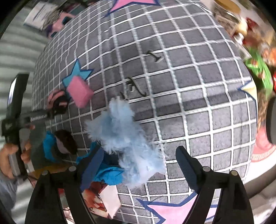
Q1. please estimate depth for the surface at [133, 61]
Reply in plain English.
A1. Around 17.6 centimetres.

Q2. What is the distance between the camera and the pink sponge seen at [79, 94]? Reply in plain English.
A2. That's 19.8 centimetres.

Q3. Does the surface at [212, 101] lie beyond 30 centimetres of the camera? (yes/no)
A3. No

